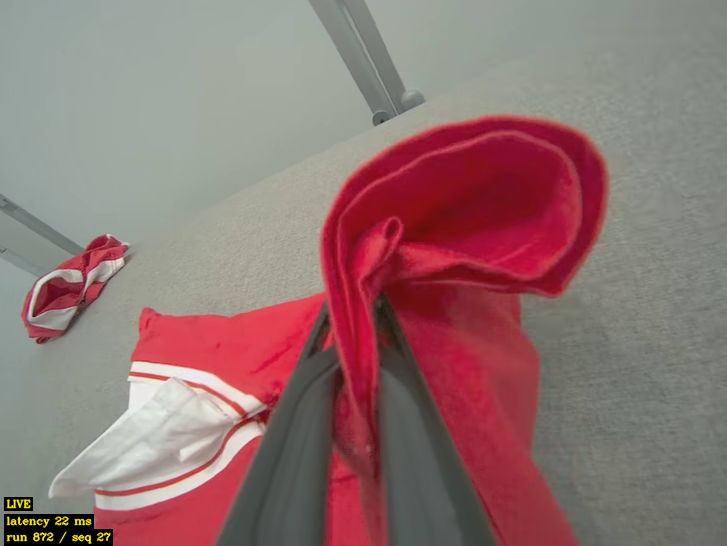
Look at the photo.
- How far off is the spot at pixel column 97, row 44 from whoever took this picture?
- 565 millimetres
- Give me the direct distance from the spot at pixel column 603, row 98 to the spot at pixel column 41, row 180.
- 1061 millimetres
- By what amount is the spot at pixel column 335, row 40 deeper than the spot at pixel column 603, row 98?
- 313 millimetres
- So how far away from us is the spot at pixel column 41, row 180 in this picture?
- 799 millimetres
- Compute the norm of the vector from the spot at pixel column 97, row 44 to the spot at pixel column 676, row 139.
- 765 millimetres
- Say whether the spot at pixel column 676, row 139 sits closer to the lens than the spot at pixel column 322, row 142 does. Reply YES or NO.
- YES
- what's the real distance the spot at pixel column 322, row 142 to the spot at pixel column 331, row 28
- 193 millimetres
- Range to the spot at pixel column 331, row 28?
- 559 millimetres
